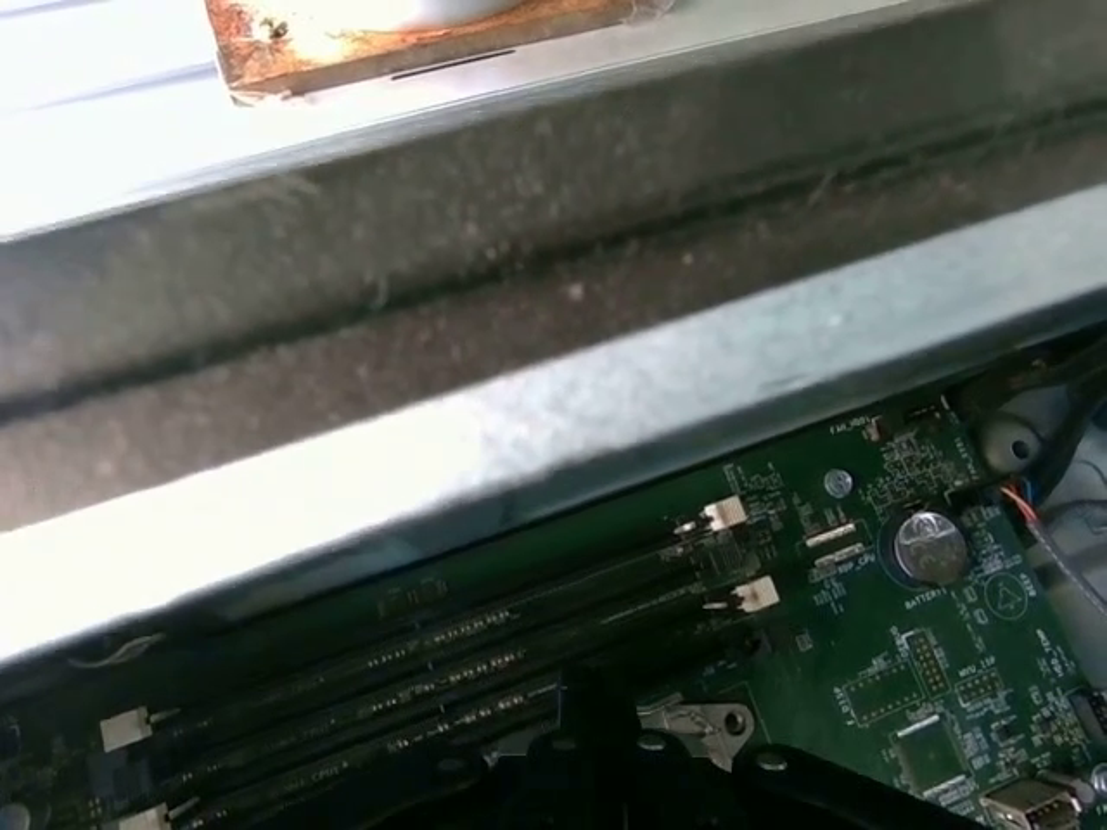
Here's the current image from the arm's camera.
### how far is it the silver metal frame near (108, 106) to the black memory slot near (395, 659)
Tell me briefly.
Somewhere around 20.3 cm.

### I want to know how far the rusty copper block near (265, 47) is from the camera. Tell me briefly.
Looks like 22.1 cm.

